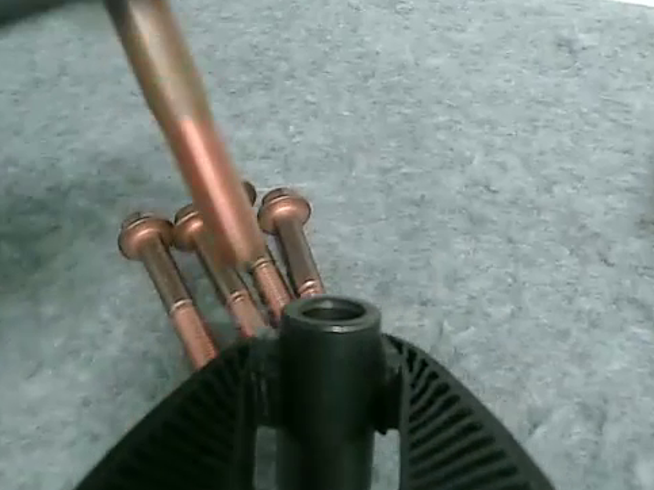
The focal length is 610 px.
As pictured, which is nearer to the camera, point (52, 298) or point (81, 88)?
point (52, 298)

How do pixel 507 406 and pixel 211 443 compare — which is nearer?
pixel 211 443

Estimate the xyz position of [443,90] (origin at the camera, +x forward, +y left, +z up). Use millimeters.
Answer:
(309, -60, 80)

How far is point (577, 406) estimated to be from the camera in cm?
18.4

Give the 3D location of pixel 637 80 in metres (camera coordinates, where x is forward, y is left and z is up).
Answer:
(0.313, -0.164, 0.087)

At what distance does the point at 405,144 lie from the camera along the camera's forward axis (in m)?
0.276

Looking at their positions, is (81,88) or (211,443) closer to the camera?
(211,443)

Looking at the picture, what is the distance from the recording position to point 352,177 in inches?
10.22

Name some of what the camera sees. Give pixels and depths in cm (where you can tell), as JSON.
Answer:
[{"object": "black sleeve", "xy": [328, 406], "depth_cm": 11.4}, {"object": "held bolt", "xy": [183, 127]}]

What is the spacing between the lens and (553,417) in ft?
0.593

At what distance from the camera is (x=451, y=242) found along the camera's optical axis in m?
0.230

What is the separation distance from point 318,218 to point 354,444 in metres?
0.135

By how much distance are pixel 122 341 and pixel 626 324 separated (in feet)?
0.552

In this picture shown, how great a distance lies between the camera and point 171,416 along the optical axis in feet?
0.323

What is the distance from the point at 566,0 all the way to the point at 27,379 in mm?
372

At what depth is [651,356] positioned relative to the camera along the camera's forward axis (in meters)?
0.196

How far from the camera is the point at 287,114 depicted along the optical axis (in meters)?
0.297

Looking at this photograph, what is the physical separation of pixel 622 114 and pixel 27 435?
280 millimetres
